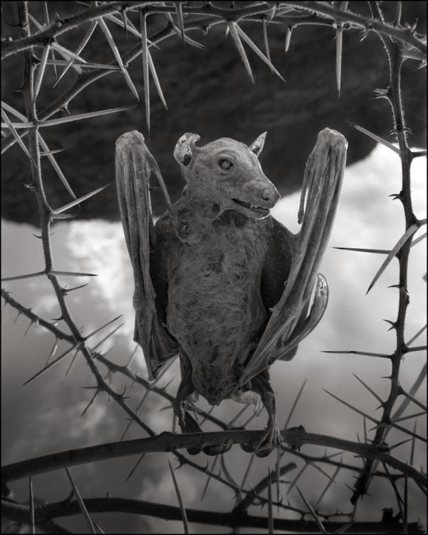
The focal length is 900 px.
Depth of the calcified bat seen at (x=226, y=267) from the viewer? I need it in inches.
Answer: 14.2
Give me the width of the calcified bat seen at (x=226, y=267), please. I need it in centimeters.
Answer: 7.5
